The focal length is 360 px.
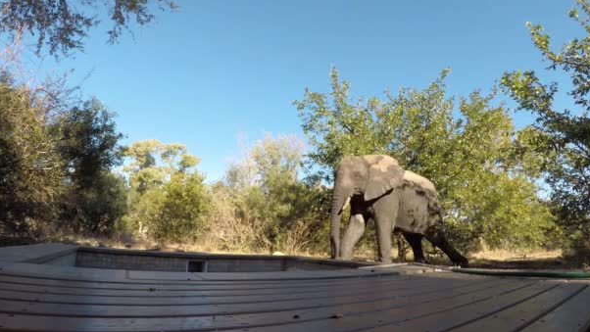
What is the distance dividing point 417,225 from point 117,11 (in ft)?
27.1

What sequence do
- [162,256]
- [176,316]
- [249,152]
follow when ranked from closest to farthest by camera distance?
[176,316]
[162,256]
[249,152]

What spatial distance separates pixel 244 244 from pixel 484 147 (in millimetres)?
9298

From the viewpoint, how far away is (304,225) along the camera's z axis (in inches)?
558

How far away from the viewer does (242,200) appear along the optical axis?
15.5 m

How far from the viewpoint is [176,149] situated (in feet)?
150

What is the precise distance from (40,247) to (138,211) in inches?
691

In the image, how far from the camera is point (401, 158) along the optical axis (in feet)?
39.4

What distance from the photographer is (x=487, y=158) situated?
37.2 ft

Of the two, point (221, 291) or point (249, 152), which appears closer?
point (221, 291)

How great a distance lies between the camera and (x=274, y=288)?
2668 millimetres

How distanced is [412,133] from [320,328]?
11240 millimetres

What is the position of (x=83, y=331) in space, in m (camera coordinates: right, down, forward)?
(-0.68, 0.53, 1.16)

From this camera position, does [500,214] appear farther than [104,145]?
No

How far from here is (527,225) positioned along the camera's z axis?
11498 mm

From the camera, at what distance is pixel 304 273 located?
3818 millimetres

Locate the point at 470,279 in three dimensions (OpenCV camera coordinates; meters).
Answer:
(1.97, 1.28, 4.05)

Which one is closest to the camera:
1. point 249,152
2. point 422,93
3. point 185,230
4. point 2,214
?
point 2,214

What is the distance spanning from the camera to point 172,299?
1924mm

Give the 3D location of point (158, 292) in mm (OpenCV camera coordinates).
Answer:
(-796, 736, 2109)

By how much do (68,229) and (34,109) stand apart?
5423 millimetres

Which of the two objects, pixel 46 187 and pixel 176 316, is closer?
pixel 176 316

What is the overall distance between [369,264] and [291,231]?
8.95 metres
